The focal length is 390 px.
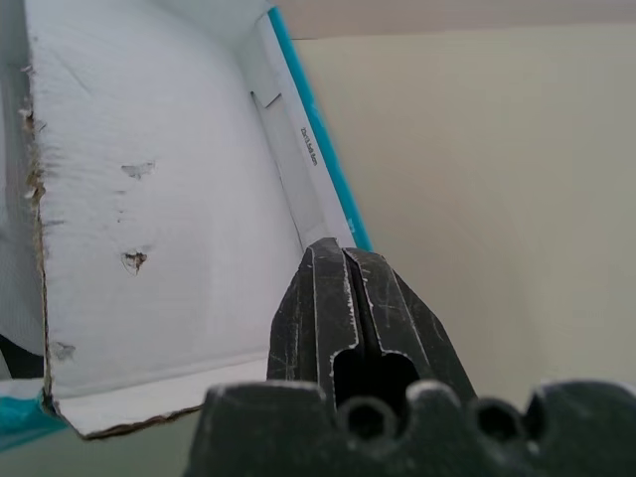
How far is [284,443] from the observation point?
4.4cm

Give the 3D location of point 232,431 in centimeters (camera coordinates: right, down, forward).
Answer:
(-0.9, 2.2, 4.5)

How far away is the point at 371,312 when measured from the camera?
67 mm

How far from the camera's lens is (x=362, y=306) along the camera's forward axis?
0.07 m

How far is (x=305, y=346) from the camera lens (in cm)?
6.1

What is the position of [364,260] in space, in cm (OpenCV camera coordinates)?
(1.0, 0.5, 7.9)

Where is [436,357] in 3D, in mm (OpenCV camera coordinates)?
(19, 19, 61)

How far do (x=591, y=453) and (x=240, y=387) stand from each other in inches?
1.63

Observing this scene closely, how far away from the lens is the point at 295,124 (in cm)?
22.2

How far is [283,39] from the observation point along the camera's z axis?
23.8cm

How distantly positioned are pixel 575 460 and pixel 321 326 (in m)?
0.04

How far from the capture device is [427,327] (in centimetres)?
6.6

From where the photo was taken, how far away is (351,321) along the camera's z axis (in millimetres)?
64

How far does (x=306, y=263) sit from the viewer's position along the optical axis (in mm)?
78

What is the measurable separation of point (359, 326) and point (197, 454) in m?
0.03
